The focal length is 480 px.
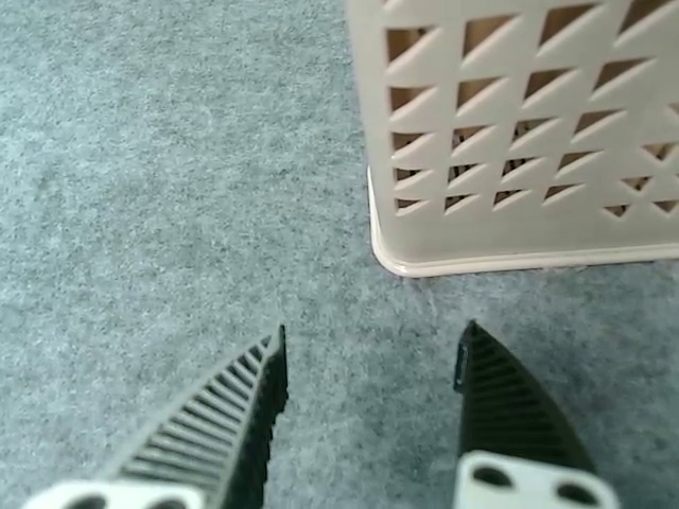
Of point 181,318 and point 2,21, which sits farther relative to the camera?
point 2,21

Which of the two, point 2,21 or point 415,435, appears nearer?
point 415,435

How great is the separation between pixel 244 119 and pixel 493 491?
212mm

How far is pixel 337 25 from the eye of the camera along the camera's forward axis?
0.27 meters

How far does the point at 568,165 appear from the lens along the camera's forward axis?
0.432 ft

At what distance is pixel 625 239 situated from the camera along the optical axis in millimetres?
169

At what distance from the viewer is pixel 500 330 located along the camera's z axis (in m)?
0.17

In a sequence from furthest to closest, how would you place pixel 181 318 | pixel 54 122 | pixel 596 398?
1. pixel 54 122
2. pixel 181 318
3. pixel 596 398

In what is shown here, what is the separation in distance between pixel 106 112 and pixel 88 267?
0.312ft

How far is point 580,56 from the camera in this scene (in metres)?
0.10

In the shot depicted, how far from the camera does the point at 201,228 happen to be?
0.708 feet

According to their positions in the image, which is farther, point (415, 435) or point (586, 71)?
point (415, 435)

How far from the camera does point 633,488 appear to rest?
0.15m

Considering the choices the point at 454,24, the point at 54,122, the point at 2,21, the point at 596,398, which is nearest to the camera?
the point at 454,24

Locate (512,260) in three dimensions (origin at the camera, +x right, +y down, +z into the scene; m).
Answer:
(0.065, 0.002, 0.179)

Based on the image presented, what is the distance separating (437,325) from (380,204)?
0.175 feet

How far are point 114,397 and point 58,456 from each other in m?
0.03

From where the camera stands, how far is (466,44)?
3.94 inches

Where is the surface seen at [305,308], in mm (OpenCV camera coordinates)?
(-13, 21, 190)

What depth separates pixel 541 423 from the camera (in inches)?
3.48

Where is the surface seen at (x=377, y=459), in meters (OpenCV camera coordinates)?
(0.013, 0.069, 0.161)

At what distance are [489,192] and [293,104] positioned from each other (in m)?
0.13

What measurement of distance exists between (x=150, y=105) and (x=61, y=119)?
5.2cm
